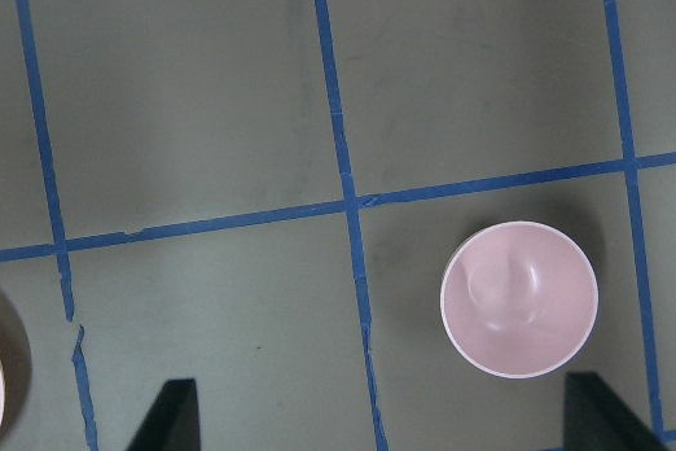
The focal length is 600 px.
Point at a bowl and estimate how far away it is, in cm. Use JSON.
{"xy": [518, 294], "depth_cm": 50.4}
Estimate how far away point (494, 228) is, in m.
0.452
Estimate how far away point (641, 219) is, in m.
0.506
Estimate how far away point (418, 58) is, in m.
0.495
